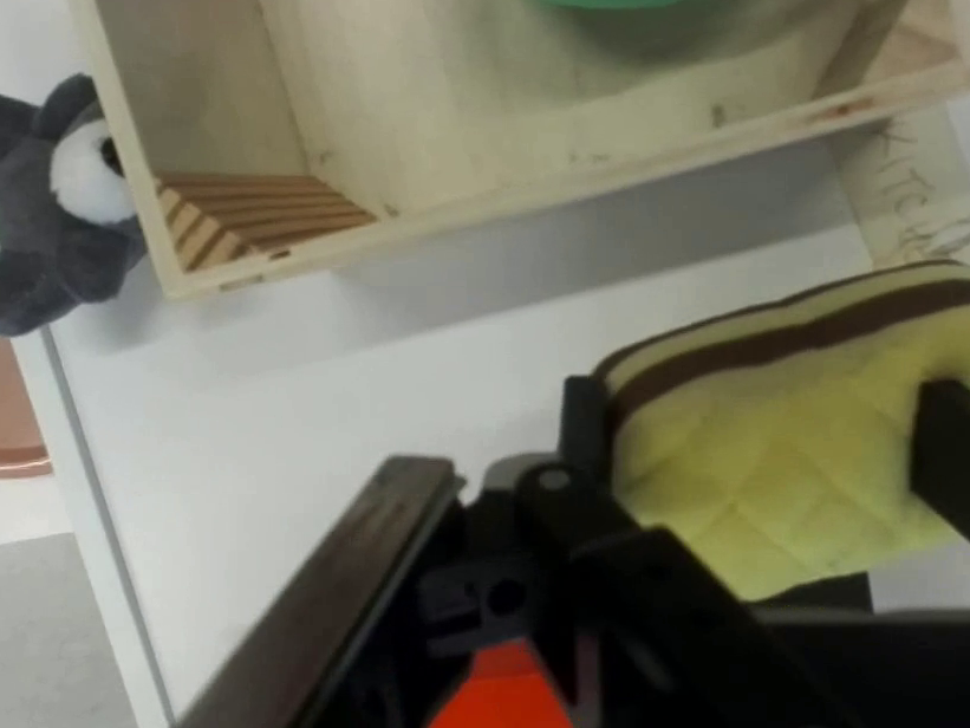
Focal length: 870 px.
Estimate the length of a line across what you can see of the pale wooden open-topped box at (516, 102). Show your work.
Physical size ≈ 13.0 cm
Edges: (103, 102), (932, 102)
Size in the image = 932 - 103 = 829 px
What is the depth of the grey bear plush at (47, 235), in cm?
18.4
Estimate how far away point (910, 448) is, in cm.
15.6
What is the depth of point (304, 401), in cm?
21.2
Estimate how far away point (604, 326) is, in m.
0.201
